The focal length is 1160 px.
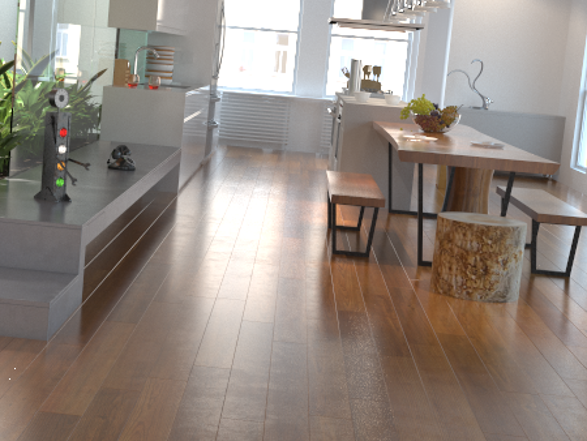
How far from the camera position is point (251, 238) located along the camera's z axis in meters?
7.43

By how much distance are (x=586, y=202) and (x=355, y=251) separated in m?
4.79

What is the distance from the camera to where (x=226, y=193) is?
9.58m

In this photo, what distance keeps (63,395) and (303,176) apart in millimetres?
7773

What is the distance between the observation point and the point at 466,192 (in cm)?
931

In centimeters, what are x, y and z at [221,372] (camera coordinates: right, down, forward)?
(-27, 56, 429)

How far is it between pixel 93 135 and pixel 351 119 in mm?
2097

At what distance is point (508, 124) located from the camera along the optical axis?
43.9 feet

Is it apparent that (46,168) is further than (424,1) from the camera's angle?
No

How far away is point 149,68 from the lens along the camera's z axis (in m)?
10.9

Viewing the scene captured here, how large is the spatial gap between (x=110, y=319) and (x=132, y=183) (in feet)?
6.09

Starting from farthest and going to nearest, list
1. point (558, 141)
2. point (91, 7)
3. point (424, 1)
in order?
point (558, 141)
point (91, 7)
point (424, 1)

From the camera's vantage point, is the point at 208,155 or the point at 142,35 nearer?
the point at 142,35

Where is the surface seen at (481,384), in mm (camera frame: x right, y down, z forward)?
(712, 623, 4527)

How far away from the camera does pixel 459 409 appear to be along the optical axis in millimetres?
4166

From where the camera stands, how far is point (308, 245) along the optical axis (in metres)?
7.35

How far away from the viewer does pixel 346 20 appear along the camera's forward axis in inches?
443

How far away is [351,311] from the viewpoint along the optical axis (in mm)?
5575

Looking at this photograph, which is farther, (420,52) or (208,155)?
(420,52)

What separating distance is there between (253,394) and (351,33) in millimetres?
10707

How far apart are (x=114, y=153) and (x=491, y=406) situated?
368 cm

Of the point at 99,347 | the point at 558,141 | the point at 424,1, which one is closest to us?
the point at 99,347

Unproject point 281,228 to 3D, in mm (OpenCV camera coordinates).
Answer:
(-89, 57, 7940)
